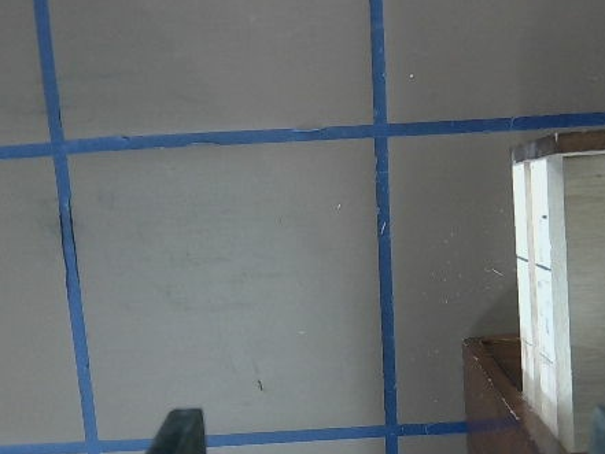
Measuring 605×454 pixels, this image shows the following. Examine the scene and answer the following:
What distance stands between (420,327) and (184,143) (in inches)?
8.95

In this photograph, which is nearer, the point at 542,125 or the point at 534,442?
the point at 534,442

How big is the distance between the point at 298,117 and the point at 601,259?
0.236m

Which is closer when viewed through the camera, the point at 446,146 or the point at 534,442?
the point at 534,442

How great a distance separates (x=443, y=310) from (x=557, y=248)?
187mm

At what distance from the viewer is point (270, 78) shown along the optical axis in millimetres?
479

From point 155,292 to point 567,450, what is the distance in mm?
319

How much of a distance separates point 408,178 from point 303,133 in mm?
85

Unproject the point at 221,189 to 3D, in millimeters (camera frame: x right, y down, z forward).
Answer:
(-60, -28, 490)

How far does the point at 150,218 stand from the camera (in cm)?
49.5

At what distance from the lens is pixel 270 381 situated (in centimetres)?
50.4

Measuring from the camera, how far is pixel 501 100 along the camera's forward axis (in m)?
0.472

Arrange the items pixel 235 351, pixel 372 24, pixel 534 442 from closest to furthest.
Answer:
pixel 534 442 → pixel 372 24 → pixel 235 351

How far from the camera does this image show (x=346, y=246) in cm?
49.0

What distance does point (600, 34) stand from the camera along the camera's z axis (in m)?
0.463

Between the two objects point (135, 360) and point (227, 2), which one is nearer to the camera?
point (227, 2)

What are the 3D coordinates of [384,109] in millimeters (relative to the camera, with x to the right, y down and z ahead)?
(61, -87, 477)

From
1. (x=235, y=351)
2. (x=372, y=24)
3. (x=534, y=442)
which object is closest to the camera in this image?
(x=534, y=442)

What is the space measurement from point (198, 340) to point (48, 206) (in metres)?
0.151

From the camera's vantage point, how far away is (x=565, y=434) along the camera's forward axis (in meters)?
0.310

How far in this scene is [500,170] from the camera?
477 millimetres

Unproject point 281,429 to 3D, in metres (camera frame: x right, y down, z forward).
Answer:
(-0.016, 0.162, 0.508)

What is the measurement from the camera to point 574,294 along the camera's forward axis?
1.182 ft
